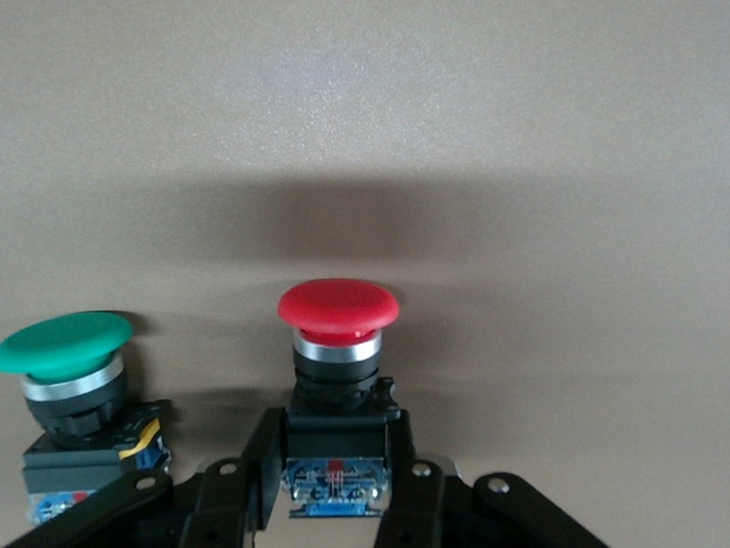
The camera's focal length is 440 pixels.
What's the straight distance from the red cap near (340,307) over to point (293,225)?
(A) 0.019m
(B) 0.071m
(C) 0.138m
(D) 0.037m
(D) 0.037m
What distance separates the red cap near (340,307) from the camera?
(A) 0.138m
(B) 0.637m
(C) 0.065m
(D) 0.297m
(A) 0.138m
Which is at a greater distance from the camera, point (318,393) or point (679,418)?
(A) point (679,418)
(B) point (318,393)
(A) point (679,418)
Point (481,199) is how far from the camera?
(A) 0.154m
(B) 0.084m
(A) 0.154m
